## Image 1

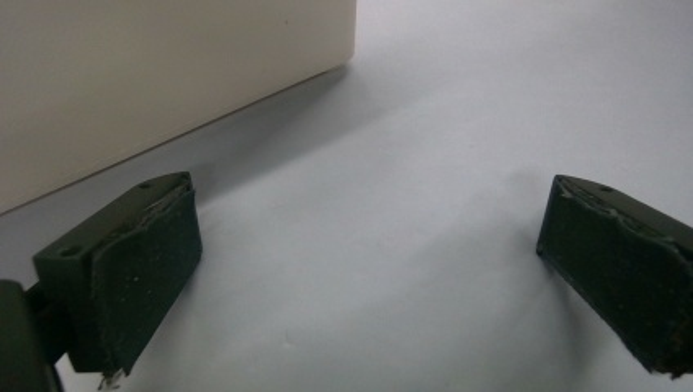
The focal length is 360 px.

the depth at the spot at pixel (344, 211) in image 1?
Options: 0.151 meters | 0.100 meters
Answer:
0.100 meters
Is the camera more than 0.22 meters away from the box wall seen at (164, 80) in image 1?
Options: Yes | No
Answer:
No
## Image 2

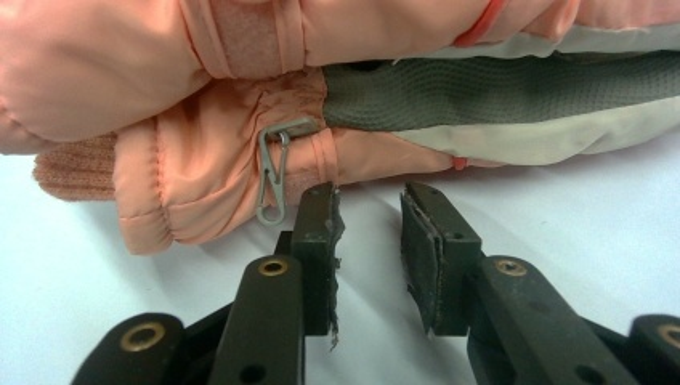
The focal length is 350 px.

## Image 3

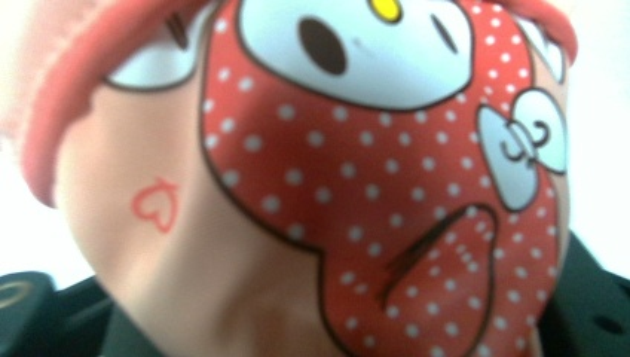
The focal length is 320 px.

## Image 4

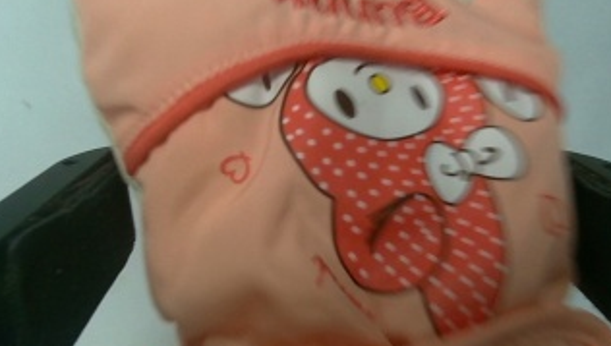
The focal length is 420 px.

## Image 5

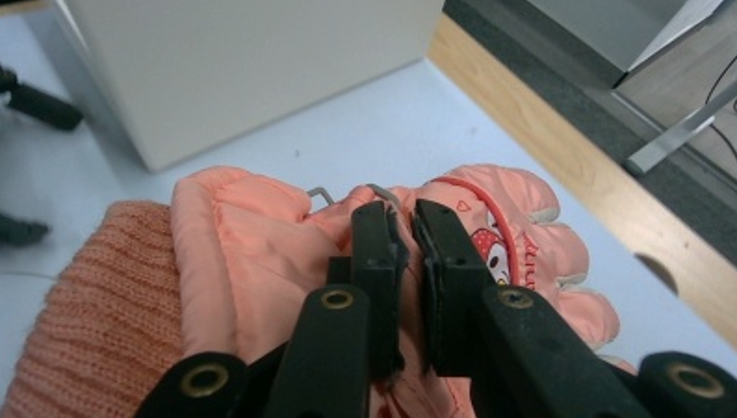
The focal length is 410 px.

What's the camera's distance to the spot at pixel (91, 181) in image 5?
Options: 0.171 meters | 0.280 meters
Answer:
0.280 meters
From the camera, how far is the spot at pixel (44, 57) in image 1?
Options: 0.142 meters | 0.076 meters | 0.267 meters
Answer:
0.076 meters
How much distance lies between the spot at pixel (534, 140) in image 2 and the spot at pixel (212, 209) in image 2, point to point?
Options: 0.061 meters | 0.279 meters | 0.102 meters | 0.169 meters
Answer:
0.102 meters
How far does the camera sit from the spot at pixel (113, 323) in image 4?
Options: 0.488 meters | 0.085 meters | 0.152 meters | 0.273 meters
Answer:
0.152 meters
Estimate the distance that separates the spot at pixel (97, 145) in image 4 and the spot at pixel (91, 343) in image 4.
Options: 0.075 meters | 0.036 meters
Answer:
0.075 meters
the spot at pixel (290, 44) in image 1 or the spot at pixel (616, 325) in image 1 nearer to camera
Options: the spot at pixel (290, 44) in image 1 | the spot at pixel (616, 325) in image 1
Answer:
the spot at pixel (616, 325) in image 1
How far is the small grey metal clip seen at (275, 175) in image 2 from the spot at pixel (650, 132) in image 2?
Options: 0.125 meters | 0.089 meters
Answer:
0.125 meters
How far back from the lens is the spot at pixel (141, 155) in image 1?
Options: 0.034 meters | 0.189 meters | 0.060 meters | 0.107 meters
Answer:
0.107 meters
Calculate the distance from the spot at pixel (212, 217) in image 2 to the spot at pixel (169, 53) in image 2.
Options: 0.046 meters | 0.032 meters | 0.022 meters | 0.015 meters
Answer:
0.046 meters
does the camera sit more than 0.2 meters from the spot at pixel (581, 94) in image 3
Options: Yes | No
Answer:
No
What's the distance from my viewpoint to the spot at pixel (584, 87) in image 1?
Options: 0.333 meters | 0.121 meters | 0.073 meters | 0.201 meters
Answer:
0.121 meters
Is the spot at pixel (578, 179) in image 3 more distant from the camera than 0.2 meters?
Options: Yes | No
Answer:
No
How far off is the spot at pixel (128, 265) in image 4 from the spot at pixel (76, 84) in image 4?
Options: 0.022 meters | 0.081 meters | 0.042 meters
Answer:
0.081 meters
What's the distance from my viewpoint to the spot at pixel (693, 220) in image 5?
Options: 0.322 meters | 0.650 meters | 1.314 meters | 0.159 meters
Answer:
1.314 meters
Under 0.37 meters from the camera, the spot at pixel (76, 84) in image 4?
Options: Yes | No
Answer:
Yes
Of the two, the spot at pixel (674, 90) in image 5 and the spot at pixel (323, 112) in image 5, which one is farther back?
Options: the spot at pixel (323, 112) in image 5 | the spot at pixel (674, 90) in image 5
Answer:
the spot at pixel (674, 90) in image 5
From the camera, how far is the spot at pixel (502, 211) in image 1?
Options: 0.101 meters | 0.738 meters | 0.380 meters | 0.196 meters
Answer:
0.101 meters
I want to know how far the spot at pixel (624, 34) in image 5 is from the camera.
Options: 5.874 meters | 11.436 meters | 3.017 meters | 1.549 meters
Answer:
1.549 meters
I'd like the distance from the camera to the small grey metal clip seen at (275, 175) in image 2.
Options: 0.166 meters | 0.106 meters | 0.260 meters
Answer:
0.106 meters
